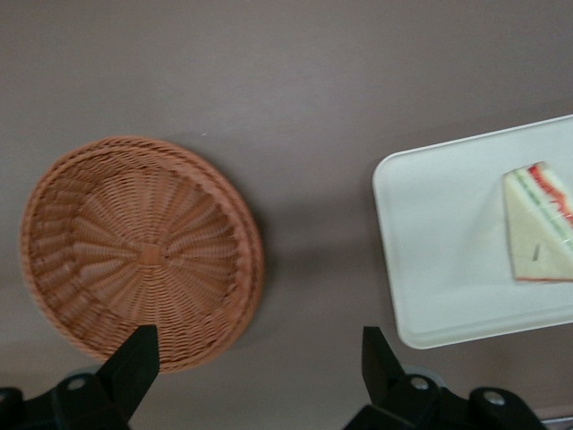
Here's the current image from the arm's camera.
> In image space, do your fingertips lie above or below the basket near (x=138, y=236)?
below
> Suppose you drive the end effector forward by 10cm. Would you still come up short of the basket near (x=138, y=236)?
yes
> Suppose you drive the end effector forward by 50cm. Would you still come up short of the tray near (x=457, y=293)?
no
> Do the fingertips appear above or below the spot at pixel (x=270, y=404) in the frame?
above
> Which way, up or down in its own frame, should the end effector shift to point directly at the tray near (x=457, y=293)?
down
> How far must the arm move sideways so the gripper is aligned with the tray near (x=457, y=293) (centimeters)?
23.7cm right
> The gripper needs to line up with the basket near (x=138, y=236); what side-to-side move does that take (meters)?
0.179m left
